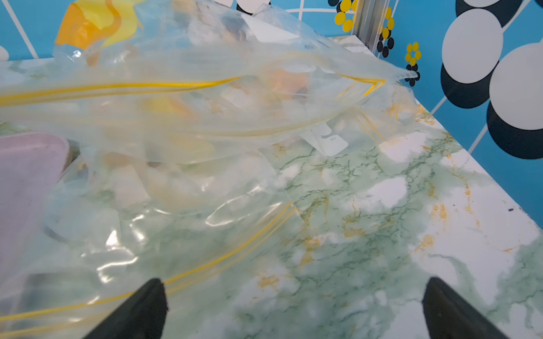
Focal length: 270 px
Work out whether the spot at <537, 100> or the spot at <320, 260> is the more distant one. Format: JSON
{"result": "spot at <537, 100>"}
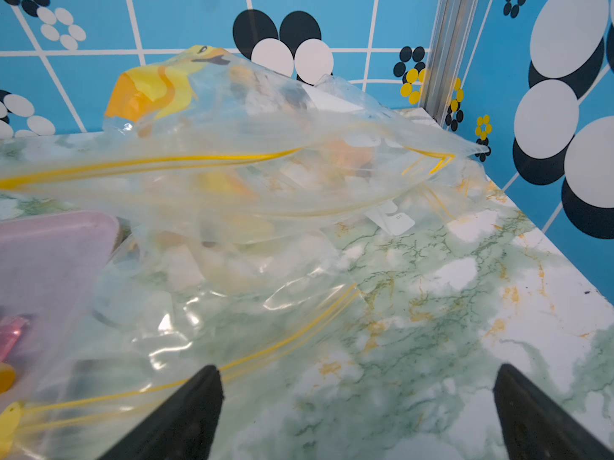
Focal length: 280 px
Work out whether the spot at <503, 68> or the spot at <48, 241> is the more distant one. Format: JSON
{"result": "spot at <503, 68>"}
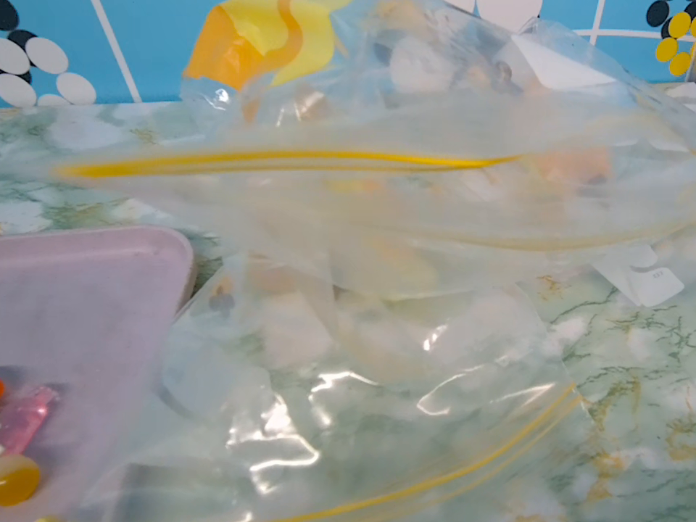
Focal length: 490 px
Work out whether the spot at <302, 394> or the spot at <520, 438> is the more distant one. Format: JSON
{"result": "spot at <302, 394>"}
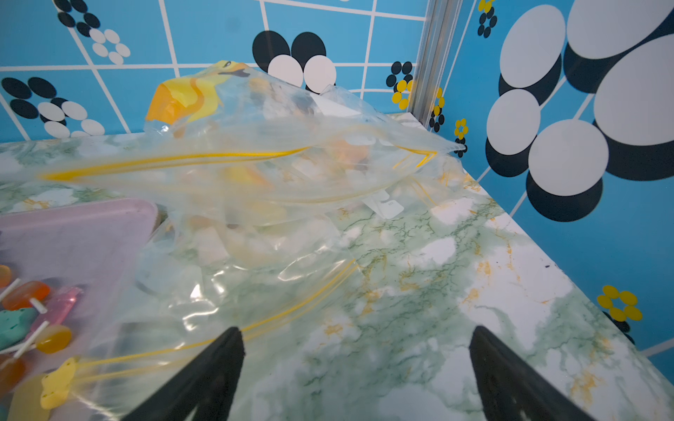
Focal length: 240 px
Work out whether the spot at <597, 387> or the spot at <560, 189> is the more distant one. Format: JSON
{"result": "spot at <560, 189>"}
